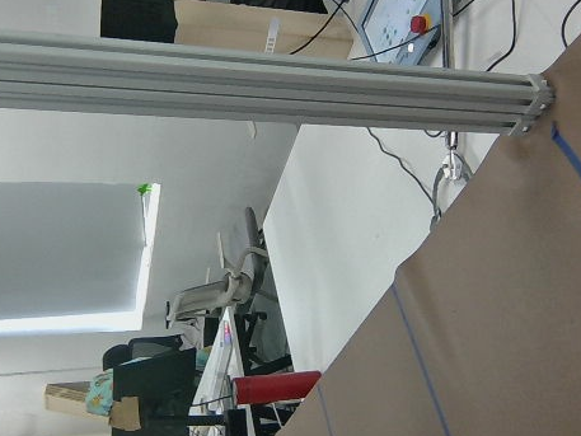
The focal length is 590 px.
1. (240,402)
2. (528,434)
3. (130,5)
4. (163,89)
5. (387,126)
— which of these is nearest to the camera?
(163,89)

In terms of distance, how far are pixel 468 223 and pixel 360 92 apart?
0.964ft

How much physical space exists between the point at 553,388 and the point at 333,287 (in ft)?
2.64

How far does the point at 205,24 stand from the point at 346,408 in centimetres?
81.4

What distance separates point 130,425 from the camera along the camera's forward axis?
226.9 centimetres

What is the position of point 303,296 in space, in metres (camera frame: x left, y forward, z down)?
(-0.034, 1.618, 0.215)

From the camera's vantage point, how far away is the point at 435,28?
0.96m

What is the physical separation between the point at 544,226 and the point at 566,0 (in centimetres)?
30.9

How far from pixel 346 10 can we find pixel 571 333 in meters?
0.92

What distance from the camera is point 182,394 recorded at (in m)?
2.33

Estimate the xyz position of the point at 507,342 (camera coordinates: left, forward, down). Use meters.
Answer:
(-0.254, 0.704, 0.145)

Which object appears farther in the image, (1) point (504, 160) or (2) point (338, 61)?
(1) point (504, 160)

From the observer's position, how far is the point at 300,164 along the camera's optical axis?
162.9 cm

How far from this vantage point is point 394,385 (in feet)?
3.13

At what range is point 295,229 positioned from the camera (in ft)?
5.47

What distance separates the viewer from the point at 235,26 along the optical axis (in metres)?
1.23

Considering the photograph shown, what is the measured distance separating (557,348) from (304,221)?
1.01m

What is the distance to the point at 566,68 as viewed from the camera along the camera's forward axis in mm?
608

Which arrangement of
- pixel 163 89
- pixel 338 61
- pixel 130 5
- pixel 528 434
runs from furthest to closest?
pixel 130 5 > pixel 528 434 > pixel 338 61 > pixel 163 89

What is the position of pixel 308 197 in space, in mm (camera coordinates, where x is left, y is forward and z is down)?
(-47, 1570, -55)

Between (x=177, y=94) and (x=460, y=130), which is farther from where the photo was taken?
(x=460, y=130)

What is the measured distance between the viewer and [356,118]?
578mm
